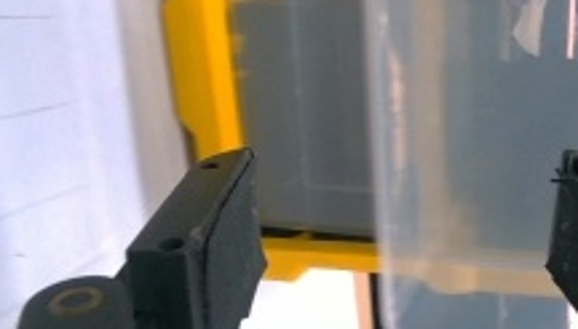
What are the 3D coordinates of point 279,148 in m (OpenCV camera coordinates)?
(-0.003, -0.007, 0.271)

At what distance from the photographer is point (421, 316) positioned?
0.238 m

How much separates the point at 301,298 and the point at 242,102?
0.173m

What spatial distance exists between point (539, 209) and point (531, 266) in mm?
23

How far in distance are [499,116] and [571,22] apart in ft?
0.137

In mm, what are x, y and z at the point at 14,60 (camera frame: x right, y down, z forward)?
(-87, -34, 200)

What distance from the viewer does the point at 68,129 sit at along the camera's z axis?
8.65 inches

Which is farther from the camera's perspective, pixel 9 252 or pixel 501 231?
pixel 501 231

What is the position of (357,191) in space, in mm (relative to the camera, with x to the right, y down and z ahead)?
(31, 12, 257)

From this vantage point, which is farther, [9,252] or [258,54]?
[258,54]

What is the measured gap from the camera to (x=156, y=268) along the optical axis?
7.5 centimetres

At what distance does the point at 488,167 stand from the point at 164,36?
0.151 metres

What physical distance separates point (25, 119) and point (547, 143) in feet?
0.598

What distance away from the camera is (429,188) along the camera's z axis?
0.232 meters

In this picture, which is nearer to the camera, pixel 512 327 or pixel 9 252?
pixel 9 252

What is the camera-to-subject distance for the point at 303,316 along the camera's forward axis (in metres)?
0.401

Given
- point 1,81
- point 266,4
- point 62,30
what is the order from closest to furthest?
point 1,81
point 62,30
point 266,4

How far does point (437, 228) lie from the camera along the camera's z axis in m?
0.235

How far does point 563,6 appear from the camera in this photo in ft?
0.628

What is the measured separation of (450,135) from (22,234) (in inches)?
6.15

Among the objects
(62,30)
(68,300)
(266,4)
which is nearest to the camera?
(68,300)

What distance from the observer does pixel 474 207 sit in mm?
227

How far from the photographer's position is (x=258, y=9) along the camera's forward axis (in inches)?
10.14
